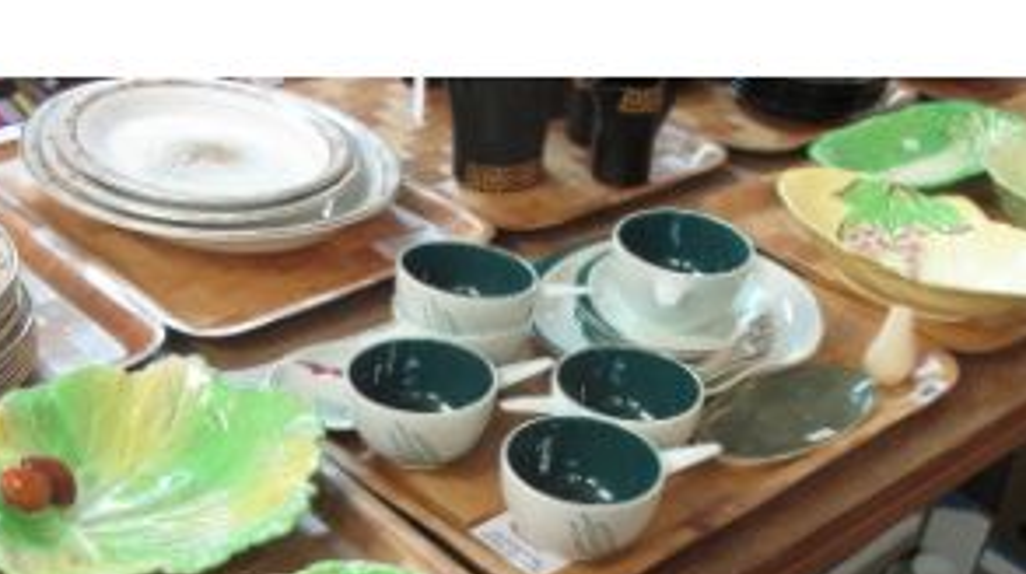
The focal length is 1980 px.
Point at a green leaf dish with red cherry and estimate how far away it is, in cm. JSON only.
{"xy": [134, 474], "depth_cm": 113.9}
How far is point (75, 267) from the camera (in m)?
1.312
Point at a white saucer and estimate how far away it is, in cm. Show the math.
Location: (758, 299)
Endpoints: (537, 306), (821, 320)
Size in the image = sqrt((821 - 537)**2 + (320 - 306)**2) = 284 px
Physical size ~ 18.8 cm
Depth = focal length * physical size / size in the image = 1980 * 18.8 / 284 = 131.1 cm
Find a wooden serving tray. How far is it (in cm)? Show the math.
Location: (681, 502)
Endpoints: (421, 523), (954, 383)
Size in the image = sqrt((954 - 421)**2 + (523 - 383)**2) = 551 px
Physical size ~ 31.8 cm
Depth = focal length * physical size / size in the image = 1980 * 31.8 / 551 = 114.3 cm
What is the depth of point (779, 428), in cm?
121.1
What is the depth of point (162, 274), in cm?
132.2
